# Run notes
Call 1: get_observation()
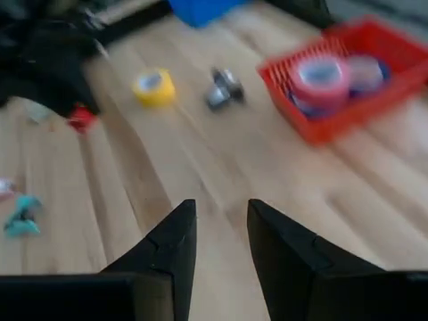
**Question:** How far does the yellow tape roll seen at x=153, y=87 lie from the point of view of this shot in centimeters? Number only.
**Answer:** 42.9

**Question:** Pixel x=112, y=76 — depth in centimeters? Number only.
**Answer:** 52.3

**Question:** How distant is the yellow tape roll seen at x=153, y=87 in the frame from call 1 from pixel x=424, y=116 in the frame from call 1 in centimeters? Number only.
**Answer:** 34.0

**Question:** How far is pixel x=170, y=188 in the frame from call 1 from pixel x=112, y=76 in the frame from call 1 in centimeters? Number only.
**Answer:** 29.7

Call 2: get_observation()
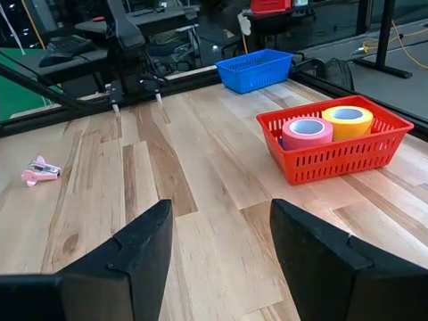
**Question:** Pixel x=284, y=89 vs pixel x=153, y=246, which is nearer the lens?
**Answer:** pixel x=153, y=246

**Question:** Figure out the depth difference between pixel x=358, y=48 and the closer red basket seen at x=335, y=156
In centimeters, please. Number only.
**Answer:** 331.0

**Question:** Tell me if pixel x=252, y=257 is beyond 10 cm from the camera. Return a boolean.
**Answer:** true

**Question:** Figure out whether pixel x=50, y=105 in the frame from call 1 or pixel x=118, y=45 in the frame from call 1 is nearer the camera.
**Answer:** pixel x=50, y=105 in the frame from call 1

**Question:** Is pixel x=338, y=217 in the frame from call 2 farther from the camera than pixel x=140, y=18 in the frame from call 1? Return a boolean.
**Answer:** false

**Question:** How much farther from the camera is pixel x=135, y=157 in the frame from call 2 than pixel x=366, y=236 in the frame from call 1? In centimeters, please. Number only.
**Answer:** 22.1

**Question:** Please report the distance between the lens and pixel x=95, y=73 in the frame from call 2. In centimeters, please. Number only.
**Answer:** 106.7

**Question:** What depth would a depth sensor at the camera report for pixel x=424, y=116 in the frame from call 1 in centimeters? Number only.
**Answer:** 32.2

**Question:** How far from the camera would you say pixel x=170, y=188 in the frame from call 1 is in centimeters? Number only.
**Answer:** 33.8

